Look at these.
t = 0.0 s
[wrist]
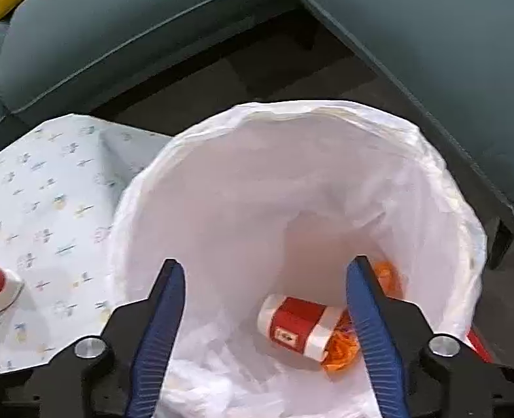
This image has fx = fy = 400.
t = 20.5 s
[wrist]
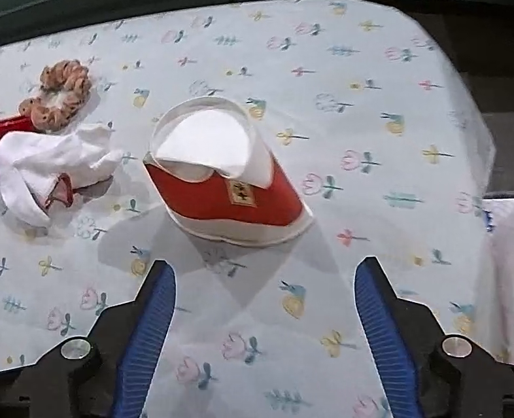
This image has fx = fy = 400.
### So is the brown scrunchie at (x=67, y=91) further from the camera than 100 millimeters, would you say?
yes

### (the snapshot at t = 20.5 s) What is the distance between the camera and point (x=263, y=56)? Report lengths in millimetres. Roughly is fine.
307 millimeters

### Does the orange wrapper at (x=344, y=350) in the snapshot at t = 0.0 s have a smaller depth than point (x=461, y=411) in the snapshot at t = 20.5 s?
no

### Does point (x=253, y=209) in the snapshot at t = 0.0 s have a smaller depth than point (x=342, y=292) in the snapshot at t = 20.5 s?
no

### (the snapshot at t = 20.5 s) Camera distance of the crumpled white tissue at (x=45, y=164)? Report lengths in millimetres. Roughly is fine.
254 millimeters

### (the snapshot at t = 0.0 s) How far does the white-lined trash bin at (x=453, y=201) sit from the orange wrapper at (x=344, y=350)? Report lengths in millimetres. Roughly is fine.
190 millimeters

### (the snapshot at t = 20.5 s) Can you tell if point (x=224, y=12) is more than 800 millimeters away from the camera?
no

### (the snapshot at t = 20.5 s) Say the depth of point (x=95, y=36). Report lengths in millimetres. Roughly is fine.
356 millimeters

